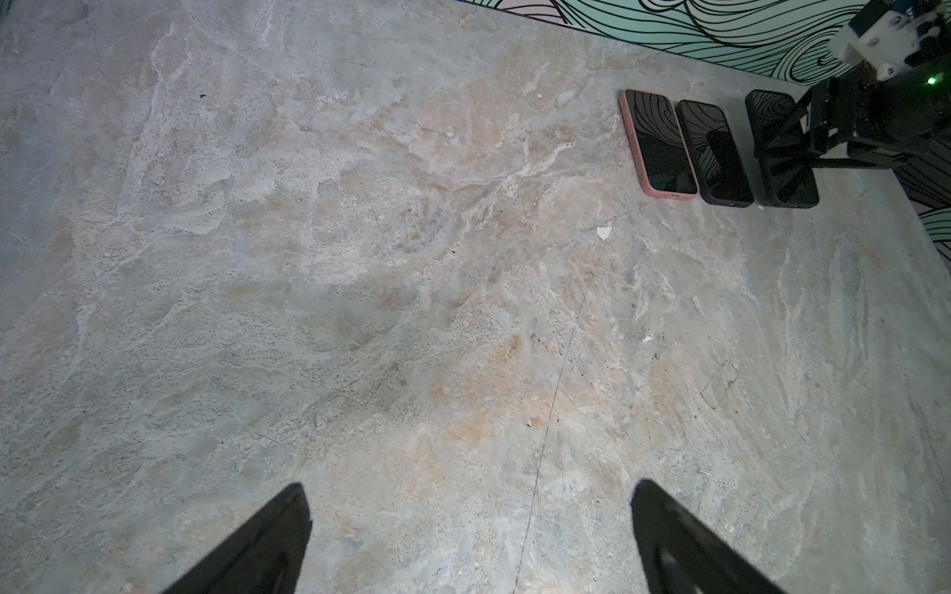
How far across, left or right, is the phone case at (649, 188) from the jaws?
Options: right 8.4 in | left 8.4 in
right 8.4 in
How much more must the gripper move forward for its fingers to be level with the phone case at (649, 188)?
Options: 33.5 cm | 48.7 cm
33.5 cm
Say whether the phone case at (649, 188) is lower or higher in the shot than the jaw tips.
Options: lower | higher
higher
